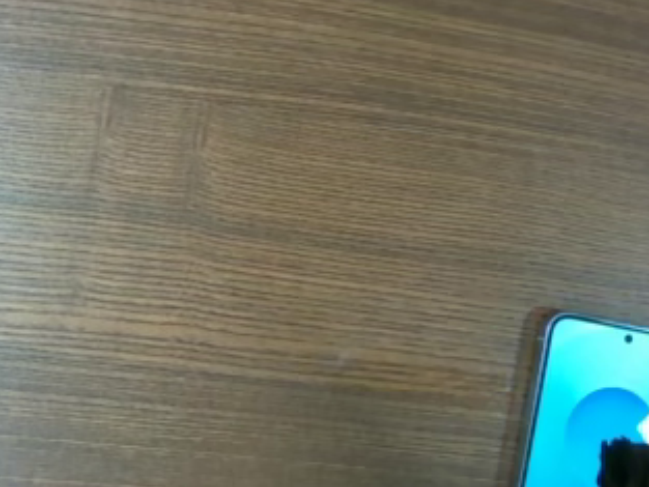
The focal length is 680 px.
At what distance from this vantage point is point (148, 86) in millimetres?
257

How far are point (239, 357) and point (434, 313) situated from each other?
0.262 ft

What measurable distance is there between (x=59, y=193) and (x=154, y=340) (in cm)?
6.6

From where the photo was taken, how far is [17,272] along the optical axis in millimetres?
246

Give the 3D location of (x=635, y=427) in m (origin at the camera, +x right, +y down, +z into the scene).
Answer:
(0.128, 0.076, 0.281)

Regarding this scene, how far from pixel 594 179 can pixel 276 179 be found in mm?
135

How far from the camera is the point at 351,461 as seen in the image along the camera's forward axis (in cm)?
26.6

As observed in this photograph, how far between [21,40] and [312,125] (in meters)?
0.115

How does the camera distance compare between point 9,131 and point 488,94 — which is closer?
point 9,131

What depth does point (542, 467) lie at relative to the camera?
276 mm

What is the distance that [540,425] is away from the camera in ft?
0.906

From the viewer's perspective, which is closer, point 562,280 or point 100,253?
point 100,253

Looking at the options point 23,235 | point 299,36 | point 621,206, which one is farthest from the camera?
point 621,206

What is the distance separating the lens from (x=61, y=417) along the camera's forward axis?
0.810 ft

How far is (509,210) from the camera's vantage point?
0.281m

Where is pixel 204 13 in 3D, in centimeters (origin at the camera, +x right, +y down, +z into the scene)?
(-4.8, -9.1, 26.2)

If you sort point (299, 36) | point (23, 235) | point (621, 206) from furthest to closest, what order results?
point (621, 206) > point (299, 36) > point (23, 235)

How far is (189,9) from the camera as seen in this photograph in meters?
0.261

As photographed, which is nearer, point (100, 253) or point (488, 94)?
point (100, 253)

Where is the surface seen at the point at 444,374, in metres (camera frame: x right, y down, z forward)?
(0.048, 0.053, 0.274)

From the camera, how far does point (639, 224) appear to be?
291mm

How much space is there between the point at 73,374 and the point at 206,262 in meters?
0.065

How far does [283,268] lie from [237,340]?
0.033m
